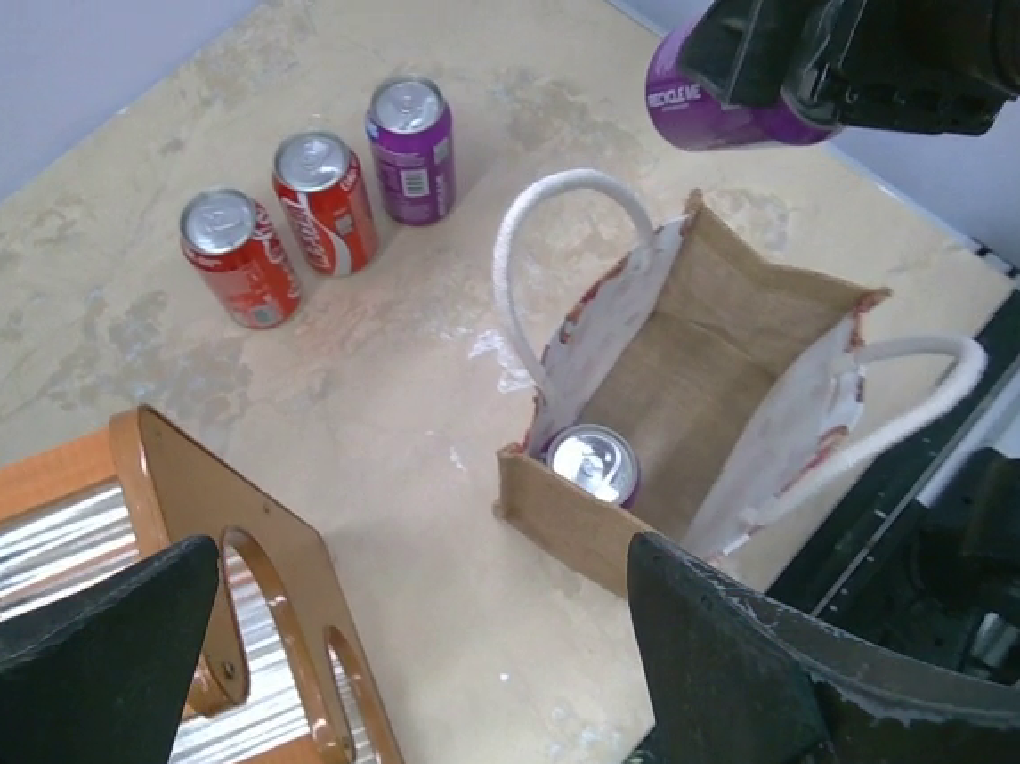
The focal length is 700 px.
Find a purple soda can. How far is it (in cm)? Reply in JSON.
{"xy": [408, 114], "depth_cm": 49.8}
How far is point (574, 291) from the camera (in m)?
0.58
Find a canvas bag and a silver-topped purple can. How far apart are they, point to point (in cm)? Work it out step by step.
Canvas bag: at (721, 357), depth: about 54.2 cm
Silver-topped purple can: at (590, 455), depth: about 42.1 cm
Gap across the image: about 14.6 cm
Depth gap = 54.2 - 42.1 = 12.1 cm
Total distance = sqrt(gap across the image^2 + depth gap^2) = sqrt(14.6^2 + 12.1^2) = 19.0 cm
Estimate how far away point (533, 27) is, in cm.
66.3
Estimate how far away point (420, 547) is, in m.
0.52
